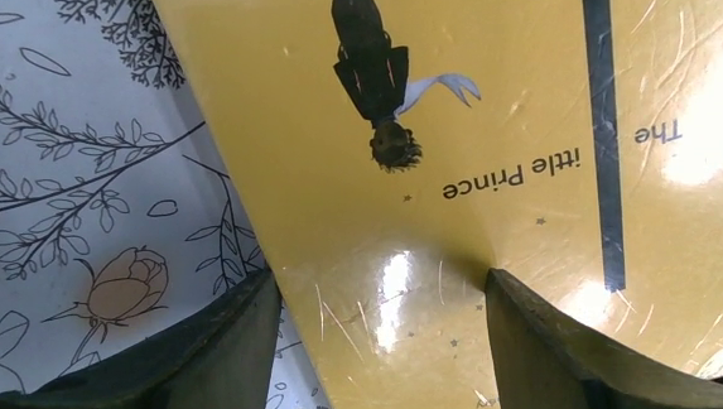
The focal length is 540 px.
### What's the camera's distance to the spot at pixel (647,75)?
4.9 in

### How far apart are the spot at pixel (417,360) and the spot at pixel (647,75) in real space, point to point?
3.8 in

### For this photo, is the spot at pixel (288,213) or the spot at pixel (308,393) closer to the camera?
the spot at pixel (288,213)

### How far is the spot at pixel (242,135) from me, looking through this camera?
4.8 in

